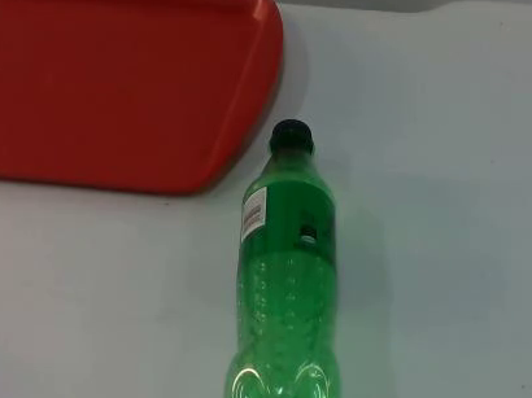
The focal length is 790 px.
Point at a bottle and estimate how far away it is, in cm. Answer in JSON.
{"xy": [283, 376], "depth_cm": 40.8}
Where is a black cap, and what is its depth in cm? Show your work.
Location: (291, 134)
Opposite edges: (271, 136), (310, 136)
Span in pixels = 310 - 271 = 39 px
Actual span ≈ 2.7 cm
Distance from the camera = focal length * actual span / span in pixels = 790 * 2.7 / 39 = 54.7 cm
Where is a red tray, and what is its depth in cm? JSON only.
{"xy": [116, 87], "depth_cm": 64.6}
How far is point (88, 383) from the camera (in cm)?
46.8
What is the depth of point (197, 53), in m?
0.676
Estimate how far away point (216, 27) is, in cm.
70.1
